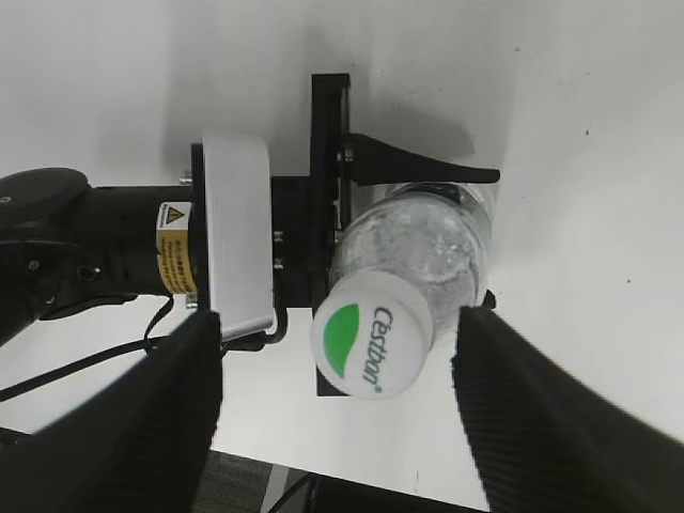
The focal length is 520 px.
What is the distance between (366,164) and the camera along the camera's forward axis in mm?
242

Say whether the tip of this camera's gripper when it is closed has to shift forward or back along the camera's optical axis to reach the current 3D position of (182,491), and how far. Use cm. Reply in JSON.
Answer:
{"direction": "back", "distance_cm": 2.6}

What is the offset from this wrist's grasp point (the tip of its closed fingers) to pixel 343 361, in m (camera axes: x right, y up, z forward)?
(0.001, -0.006, 0.011)

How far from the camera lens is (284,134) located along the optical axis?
0.314m

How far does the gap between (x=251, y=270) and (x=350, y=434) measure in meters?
0.216

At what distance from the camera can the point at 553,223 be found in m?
0.284

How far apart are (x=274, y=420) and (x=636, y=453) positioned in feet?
1.082

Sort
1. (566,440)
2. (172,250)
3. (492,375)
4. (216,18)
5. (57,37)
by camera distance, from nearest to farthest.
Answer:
1. (566,440)
2. (492,375)
3. (172,250)
4. (216,18)
5. (57,37)

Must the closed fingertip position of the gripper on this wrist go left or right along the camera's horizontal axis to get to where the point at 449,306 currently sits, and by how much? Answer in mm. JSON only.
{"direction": "right", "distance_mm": 33}

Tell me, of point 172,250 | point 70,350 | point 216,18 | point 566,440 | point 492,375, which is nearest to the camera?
point 566,440

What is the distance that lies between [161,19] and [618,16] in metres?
0.250

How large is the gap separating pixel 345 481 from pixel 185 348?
31.3cm

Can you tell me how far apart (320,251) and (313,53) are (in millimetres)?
128

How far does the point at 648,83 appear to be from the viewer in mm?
255

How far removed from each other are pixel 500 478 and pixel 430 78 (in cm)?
22.9

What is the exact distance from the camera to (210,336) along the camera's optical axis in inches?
4.30

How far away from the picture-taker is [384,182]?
0.796 ft

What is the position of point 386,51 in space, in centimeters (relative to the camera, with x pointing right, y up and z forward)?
(2.3, 10.0, 28.6)

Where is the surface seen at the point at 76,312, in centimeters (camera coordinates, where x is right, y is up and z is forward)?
(-13.8, -3.9, 27.3)

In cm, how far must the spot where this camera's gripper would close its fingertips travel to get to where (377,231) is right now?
6.8

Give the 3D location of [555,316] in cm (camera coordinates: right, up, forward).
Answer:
(11.8, -4.5, 29.6)

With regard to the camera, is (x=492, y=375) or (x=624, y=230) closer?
(x=492, y=375)

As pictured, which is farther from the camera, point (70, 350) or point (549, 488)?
point (70, 350)

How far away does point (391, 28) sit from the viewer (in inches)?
11.09

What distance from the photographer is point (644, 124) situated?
26.0 centimetres

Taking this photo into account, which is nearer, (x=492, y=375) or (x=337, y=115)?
(x=492, y=375)

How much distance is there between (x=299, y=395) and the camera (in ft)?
1.171
